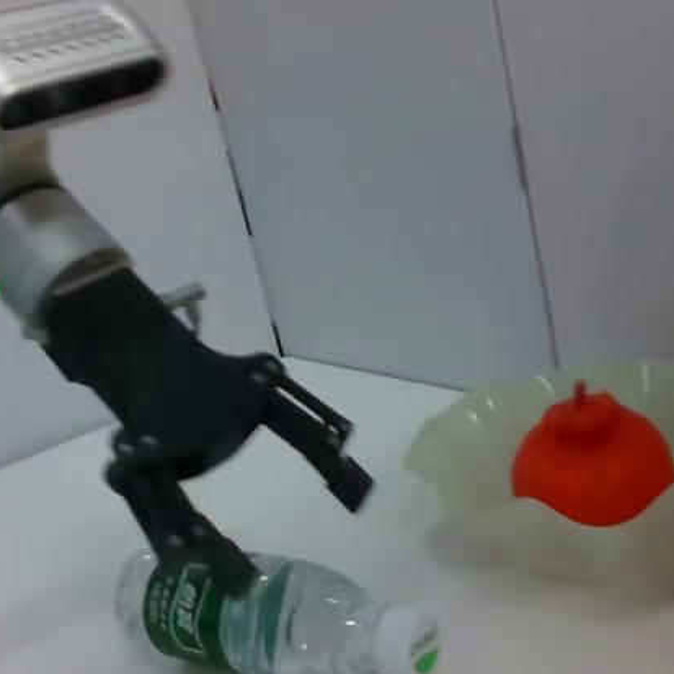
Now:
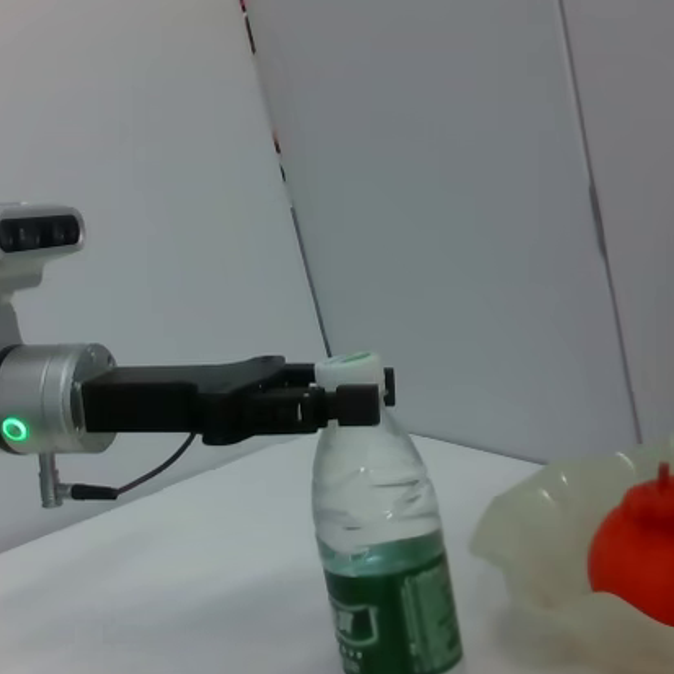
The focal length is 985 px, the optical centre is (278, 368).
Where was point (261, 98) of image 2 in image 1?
[194, 37]
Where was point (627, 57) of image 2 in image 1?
[548, 0]
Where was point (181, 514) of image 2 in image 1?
hidden
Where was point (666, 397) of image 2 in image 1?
[583, 324]
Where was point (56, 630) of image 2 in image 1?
[8, 559]
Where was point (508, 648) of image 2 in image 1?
[439, 555]
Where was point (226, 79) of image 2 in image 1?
[158, 17]
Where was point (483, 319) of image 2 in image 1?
[414, 254]
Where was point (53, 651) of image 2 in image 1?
[7, 578]
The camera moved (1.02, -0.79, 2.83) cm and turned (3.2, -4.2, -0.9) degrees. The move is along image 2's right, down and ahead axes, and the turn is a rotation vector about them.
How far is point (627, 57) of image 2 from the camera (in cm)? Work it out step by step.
In image 1: (548, 0)
Lens distortion: small
Without the rotation = (548, 0) rotated by (-3.2, 4.2, 0.9) degrees = (627, 59)
Disparity in y = 59 - 57 = 2 px, too small to triangulate
Depth ≈ 58.2 cm
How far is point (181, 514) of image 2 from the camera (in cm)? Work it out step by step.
In image 1: hidden, so can't triangulate
Depth ≈ 87.4 cm
